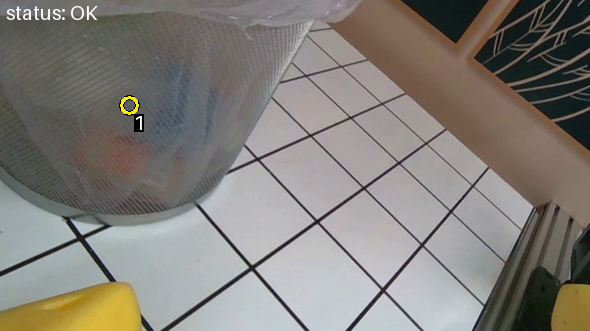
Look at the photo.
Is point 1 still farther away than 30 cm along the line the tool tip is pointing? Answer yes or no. No
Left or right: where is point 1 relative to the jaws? Hmm, left.
